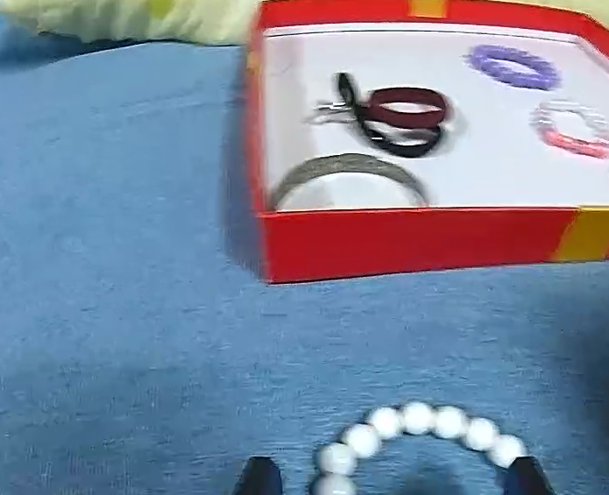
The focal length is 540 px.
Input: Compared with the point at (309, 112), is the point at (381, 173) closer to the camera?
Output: Yes.
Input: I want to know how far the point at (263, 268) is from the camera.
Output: Roughly 20 cm.
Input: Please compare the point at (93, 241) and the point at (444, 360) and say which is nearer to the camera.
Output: The point at (444, 360).
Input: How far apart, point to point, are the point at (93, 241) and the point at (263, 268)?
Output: Roughly 8 cm.
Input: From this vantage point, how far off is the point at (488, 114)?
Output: Roughly 28 cm.
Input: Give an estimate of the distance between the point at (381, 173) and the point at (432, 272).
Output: Roughly 6 cm.
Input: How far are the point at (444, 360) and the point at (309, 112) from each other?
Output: Roughly 17 cm.
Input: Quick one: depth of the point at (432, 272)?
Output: Roughly 20 cm.
